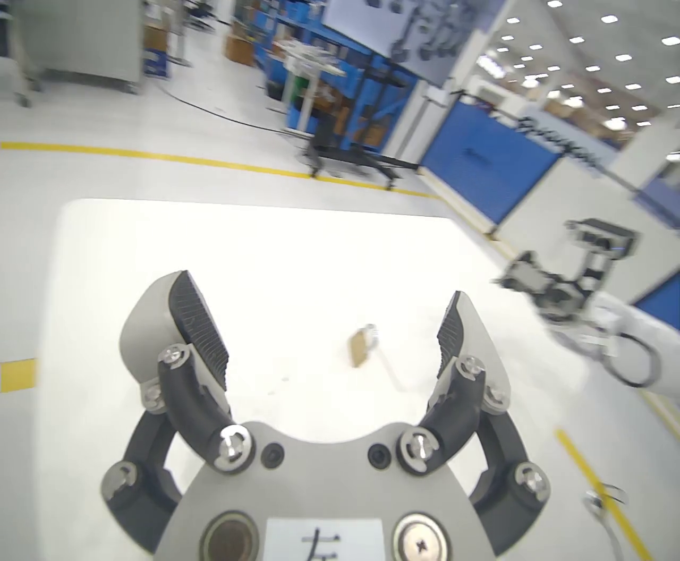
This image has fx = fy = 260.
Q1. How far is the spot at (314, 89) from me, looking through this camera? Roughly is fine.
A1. roughly 279 cm

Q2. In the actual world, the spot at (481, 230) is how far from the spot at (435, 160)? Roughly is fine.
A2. roughly 115 cm

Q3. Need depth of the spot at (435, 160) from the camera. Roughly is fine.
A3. roughly 335 cm

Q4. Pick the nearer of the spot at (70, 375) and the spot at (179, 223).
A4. the spot at (70, 375)

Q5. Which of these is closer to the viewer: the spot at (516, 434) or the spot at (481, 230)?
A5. the spot at (516, 434)

